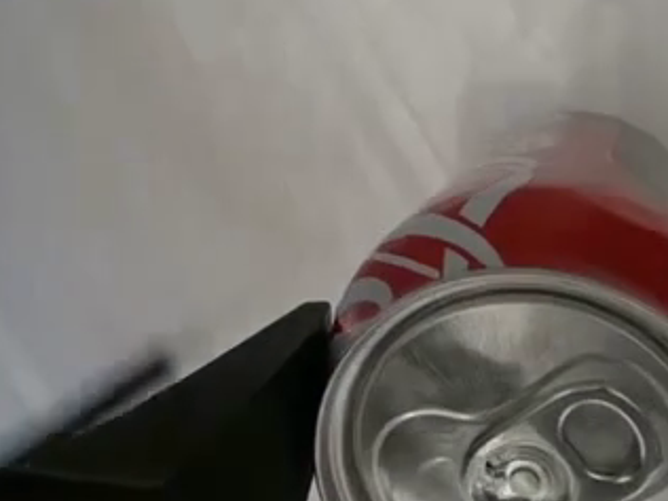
Depth estimate for the spot at pixel x=60, y=366, please. In millimetres, please. Just the number.
268

How far is the spot at pixel x=624, y=244 from where the picture was taken in millimetres? Just the number.
70

Checking: how far is the spot at pixel x=542, y=311 from my camera right now in millimetres? Just the number.
71

How far does the camera sit from the spot at pixel x=387, y=449 in millimetres? Just the number.
81

